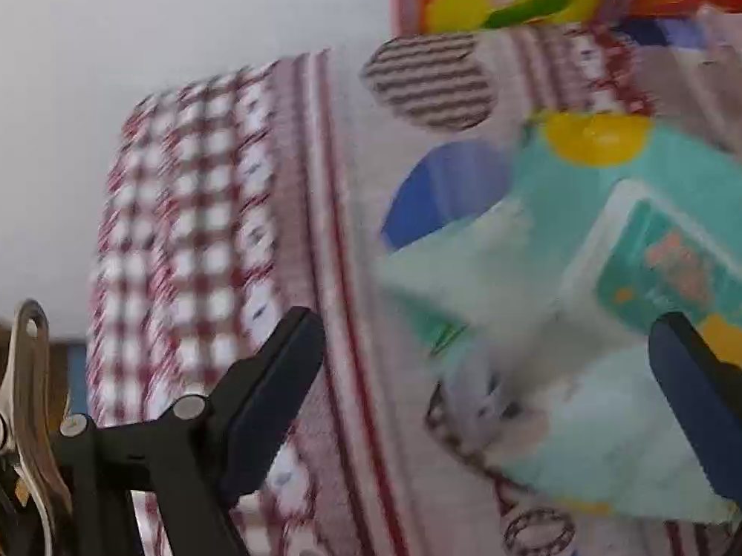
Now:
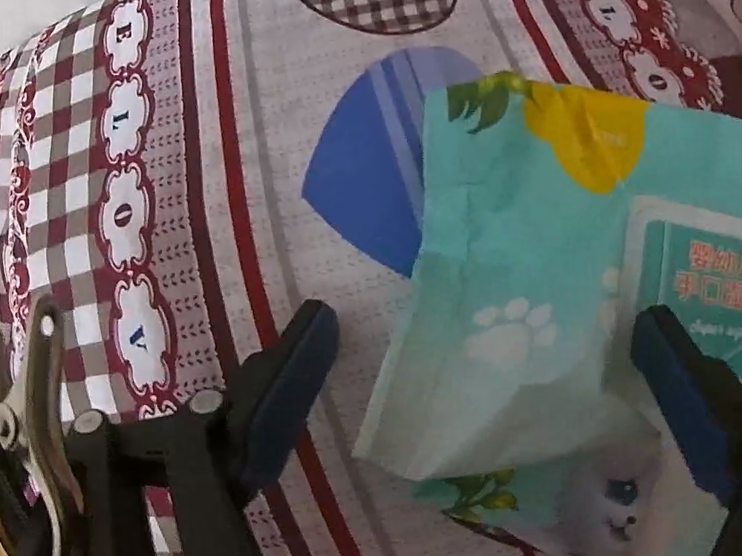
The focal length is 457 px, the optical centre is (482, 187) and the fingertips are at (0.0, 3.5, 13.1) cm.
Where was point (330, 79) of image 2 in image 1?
[402, 157]
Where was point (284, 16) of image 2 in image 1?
[372, 109]
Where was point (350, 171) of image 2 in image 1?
[412, 220]
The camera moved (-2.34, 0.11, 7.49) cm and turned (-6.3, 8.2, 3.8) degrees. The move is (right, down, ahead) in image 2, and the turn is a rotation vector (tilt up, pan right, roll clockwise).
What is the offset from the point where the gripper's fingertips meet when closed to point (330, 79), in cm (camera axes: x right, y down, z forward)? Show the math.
In image 1: (402, 157)
Lens distortion: too large to triangulate
Estimated depth ≈ 14.8 cm
Right of the camera ≈ -5.2 cm
Down from the camera ≈ -3.7 cm
From the fingertips = (right, down, depth) − fingertips = (-5.2, -3.7, 14.8) − (0.0, 3.5, 13.1) = (-5.2, -7.2, 1.7) cm
Would the fingertips close on that exact spot? no
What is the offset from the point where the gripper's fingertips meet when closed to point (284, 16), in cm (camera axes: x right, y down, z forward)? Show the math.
In image 1: (372, 109)
Lens distortion: too large to triangulate
Estimated depth ≈ 15.1 cm
Right of the camera ≈ -7.4 cm
Down from the camera ≈ -6.4 cm
From the fingertips = (right, down, depth) − fingertips = (-7.4, -6.4, 15.1) − (0.0, 3.5, 13.1) = (-7.4, -9.9, 2.0) cm
Would the fingertips close on that exact spot? no
